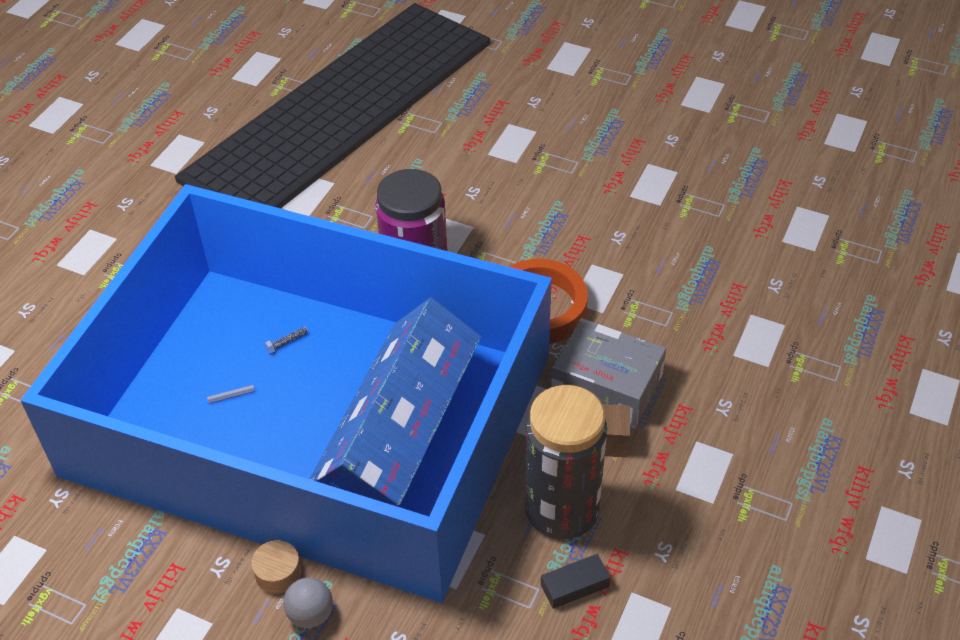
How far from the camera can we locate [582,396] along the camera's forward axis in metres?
1.079

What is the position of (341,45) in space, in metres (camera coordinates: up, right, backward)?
(0.361, -0.182, -1.660)

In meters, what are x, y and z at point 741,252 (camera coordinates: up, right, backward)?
(0.075, 0.290, -1.399)

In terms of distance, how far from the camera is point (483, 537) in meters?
1.164

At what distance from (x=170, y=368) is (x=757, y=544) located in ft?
2.003

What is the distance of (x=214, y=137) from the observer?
5.061 feet

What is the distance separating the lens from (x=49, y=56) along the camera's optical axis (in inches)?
65.17

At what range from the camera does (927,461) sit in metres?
1.212

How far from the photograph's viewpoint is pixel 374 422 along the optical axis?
1.136 m

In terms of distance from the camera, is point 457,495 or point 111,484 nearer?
point 457,495

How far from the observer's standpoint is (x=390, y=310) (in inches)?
52.14

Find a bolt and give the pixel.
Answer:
(284,340)

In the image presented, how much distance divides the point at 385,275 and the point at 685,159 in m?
0.429

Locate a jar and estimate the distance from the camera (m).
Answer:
[565, 461], 1.062 m

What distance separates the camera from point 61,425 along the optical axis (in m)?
1.134

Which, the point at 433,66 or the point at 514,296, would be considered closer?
the point at 514,296

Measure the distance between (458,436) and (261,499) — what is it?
0.728 ft

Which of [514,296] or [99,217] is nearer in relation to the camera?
[514,296]

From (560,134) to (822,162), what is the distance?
0.313m
